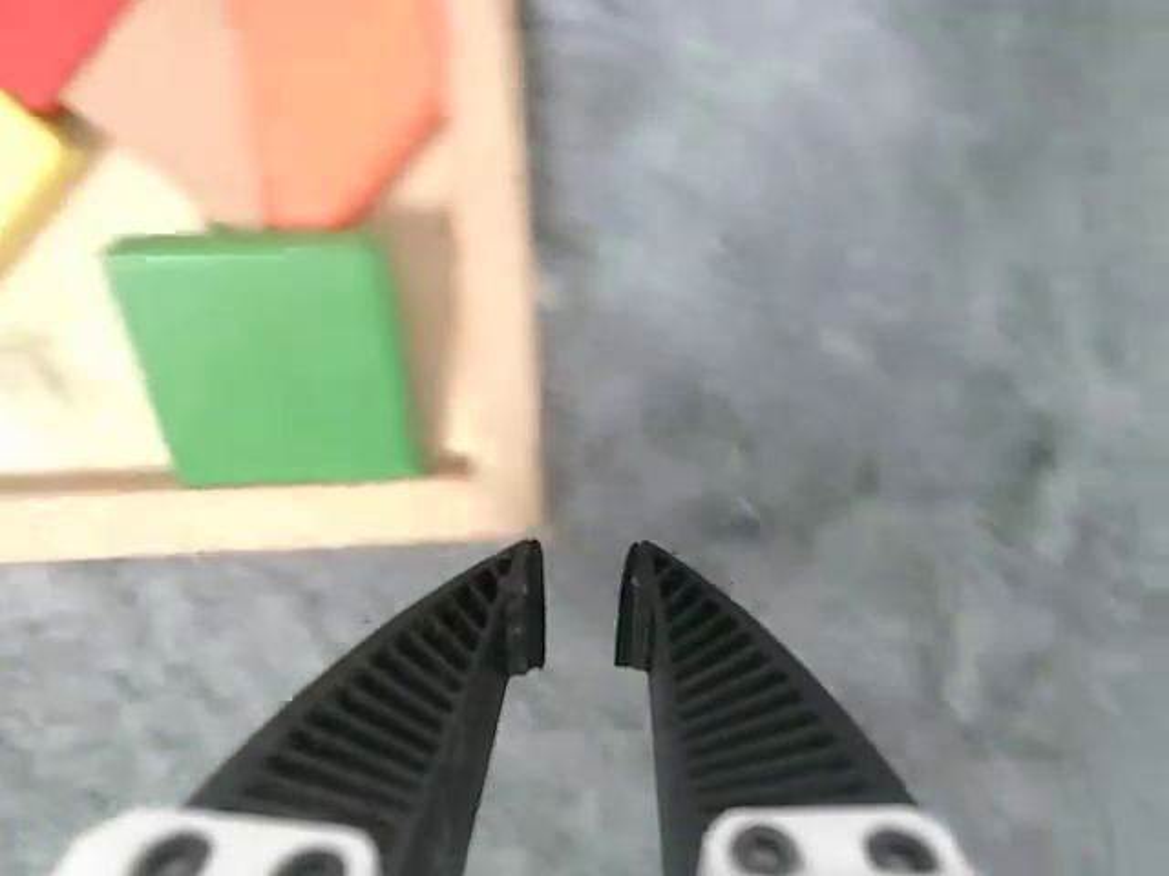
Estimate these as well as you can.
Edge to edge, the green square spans 0.038 m.
